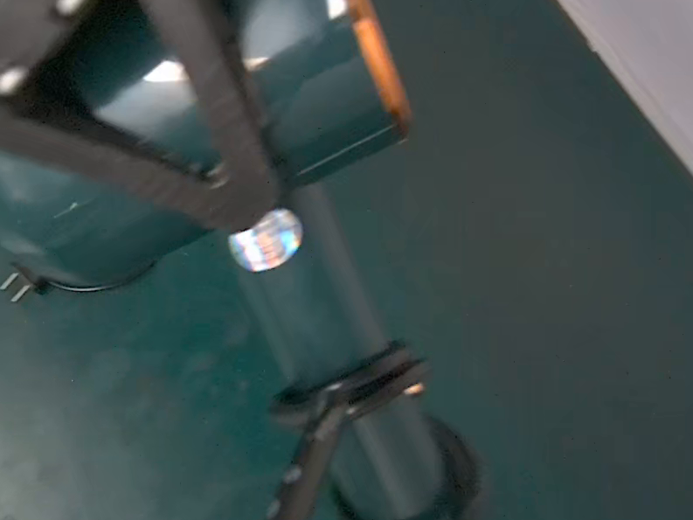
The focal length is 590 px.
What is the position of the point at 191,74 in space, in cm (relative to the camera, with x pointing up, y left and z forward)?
(3.3, 2.9, 10.9)

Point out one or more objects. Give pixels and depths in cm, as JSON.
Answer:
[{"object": "handle", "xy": [342, 326], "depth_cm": 16.8}]

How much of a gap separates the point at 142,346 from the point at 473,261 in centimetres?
26.2

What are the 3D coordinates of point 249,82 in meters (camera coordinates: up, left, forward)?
(0.034, 0.021, 0.121)

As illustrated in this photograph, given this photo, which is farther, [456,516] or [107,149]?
[456,516]

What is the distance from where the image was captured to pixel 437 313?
47.5cm

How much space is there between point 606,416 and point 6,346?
43.6 centimetres

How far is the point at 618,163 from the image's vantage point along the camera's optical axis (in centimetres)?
56.2

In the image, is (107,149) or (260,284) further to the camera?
(260,284)

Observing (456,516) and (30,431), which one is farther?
(30,431)

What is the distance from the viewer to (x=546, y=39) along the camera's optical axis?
23.23 inches

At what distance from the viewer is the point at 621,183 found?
556mm

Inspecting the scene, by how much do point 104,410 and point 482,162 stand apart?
0.354m

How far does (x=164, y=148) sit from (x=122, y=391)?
0.316 metres

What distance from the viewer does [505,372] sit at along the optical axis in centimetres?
47.3

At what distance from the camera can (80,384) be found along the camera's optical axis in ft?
1.264

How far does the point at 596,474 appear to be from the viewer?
18.31 inches

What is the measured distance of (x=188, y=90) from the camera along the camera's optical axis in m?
0.117
